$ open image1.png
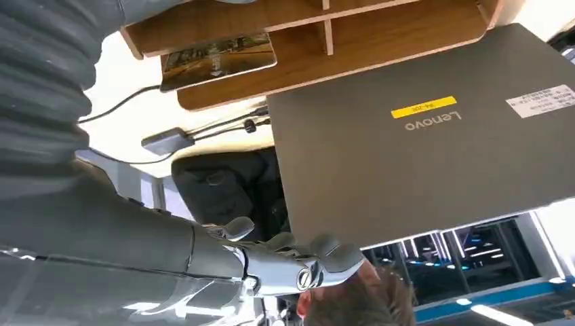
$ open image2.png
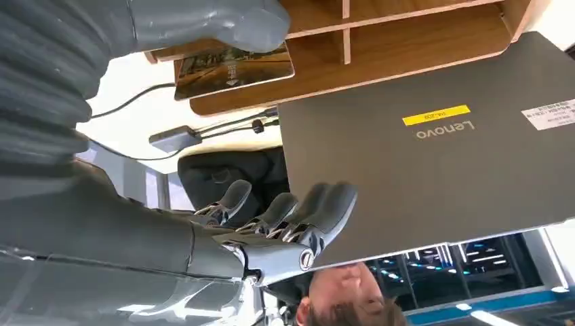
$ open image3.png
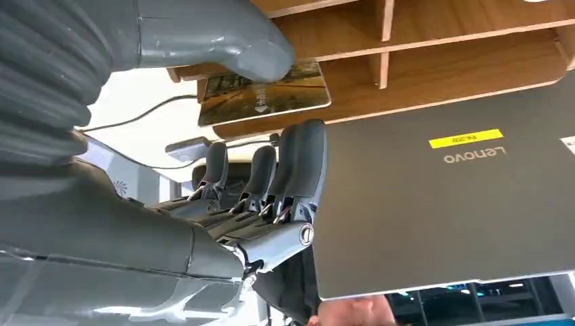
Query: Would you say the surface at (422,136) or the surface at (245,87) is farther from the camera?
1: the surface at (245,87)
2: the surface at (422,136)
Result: 2
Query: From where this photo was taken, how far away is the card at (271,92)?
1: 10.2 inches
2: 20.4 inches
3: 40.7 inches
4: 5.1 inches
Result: 4
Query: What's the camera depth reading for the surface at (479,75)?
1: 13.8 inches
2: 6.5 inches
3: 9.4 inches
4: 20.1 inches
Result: 2
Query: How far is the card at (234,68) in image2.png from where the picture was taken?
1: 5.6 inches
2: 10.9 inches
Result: 1
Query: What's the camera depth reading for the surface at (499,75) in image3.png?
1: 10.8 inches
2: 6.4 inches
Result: 2
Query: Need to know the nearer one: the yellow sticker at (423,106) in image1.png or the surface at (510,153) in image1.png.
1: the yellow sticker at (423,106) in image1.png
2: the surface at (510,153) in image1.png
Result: 2
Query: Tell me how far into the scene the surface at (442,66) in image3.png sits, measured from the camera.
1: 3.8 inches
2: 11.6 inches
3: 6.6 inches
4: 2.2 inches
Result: 3
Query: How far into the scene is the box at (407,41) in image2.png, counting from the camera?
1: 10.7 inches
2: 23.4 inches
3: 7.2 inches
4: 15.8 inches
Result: 3
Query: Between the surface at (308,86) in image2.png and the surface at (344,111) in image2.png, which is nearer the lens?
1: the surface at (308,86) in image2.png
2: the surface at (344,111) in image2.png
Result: 1
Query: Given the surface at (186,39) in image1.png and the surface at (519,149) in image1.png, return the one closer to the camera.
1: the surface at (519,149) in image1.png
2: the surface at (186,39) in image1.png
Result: 2
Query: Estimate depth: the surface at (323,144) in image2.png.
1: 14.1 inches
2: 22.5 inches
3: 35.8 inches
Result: 1
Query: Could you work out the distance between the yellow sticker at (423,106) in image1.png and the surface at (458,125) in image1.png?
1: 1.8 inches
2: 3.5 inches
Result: 1
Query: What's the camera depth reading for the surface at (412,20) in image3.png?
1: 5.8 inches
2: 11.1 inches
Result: 1
